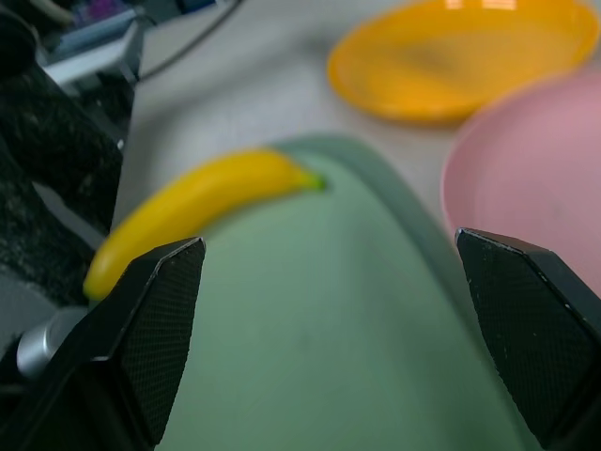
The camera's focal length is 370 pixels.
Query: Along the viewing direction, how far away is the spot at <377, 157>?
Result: 0.248 m
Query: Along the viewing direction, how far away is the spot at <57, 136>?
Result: 0.734 m
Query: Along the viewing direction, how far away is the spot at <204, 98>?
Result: 0.405 m
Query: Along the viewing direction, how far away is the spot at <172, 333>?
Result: 0.076 m
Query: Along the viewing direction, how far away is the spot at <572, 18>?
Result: 0.273 m
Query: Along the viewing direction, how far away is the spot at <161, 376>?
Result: 0.069 m
